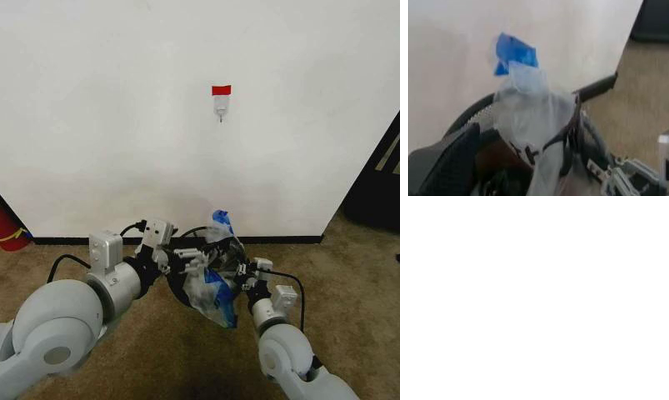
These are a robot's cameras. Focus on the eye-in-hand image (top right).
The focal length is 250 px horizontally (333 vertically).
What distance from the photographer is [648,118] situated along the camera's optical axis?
2.867 feet

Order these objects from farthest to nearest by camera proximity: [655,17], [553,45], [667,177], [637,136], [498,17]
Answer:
[655,17] > [637,136] > [553,45] > [498,17] > [667,177]

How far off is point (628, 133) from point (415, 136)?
61.9 centimetres

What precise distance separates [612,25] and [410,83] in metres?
0.52

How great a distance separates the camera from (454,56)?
1.643 feet

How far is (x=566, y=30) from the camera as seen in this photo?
2.062 ft

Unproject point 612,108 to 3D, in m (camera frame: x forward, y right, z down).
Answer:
(0.873, 0.262, 0.028)

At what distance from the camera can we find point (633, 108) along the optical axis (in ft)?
2.92

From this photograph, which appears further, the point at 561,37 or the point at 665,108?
the point at 665,108

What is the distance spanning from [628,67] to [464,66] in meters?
0.71

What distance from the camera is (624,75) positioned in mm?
980

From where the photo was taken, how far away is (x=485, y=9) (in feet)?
1.58

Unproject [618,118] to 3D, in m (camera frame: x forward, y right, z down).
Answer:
(0.852, 0.276, 0.051)

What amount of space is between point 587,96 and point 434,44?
0.53 metres

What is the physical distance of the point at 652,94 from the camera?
94.3cm

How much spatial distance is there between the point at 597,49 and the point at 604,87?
0.17 metres

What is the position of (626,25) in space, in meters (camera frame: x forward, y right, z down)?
(0.760, 0.264, -0.161)

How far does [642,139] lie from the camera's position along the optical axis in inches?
32.11

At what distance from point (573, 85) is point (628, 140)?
227mm

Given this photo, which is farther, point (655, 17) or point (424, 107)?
point (655, 17)

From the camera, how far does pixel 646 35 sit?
3.419 ft

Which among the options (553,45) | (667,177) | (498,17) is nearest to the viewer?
(667,177)
